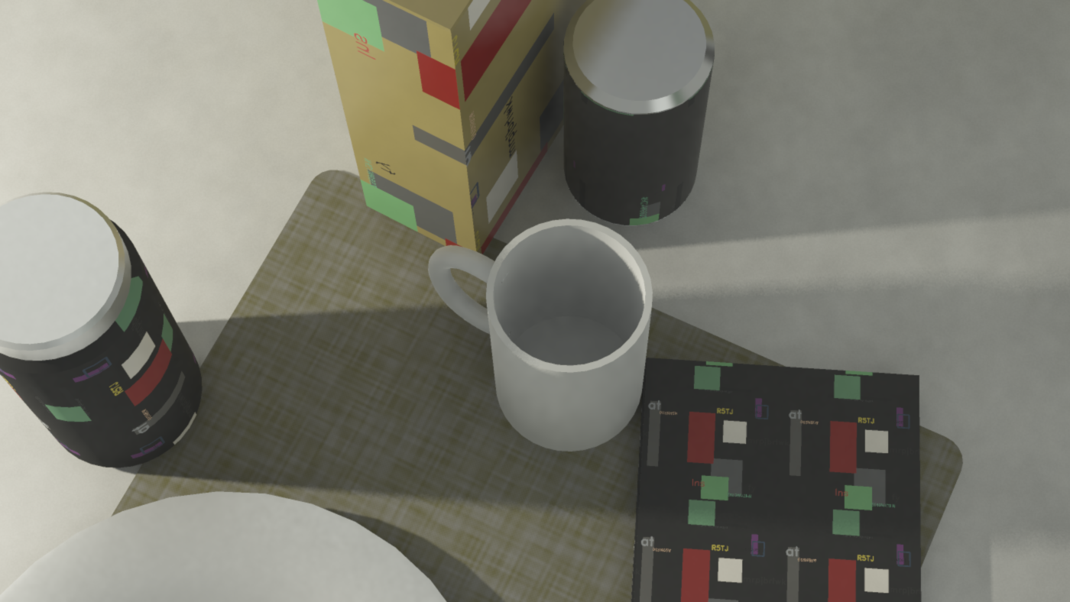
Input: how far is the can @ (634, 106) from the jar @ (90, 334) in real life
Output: 24.6 cm.
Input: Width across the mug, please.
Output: 7.7 cm.
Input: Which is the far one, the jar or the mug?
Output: The mug.
